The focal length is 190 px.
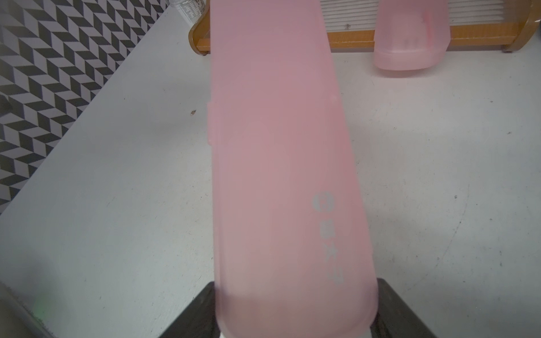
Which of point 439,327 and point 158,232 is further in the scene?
point 158,232

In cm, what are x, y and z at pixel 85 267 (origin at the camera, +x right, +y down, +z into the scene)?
(-23.9, 11.9, 25.2)

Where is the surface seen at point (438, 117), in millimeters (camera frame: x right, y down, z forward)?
(181, -52, 203)

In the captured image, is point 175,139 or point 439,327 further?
point 175,139

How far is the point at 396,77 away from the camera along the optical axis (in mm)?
236

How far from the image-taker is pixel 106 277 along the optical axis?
9.31 inches

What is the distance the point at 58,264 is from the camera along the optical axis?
0.270 m

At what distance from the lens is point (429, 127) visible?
202 millimetres

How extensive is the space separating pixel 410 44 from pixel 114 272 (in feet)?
1.360

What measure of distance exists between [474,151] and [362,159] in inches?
3.97

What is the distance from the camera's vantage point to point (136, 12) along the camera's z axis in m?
0.547

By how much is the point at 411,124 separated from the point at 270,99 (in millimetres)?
189

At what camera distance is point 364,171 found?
0.664 ft

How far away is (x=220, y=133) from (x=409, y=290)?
0.185 meters

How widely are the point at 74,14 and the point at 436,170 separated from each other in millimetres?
739

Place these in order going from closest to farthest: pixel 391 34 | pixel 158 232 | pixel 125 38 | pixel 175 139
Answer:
pixel 391 34 < pixel 158 232 < pixel 175 139 < pixel 125 38

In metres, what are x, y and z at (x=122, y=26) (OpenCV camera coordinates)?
(-0.390, -0.350, 0.528)

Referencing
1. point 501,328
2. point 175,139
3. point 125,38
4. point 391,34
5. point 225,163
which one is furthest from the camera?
point 125,38

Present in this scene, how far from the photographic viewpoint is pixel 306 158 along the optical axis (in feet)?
0.298

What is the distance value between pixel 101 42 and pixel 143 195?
0.468 metres

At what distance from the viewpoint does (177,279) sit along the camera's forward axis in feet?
0.692

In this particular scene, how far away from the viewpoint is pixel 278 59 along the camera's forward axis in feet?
0.368
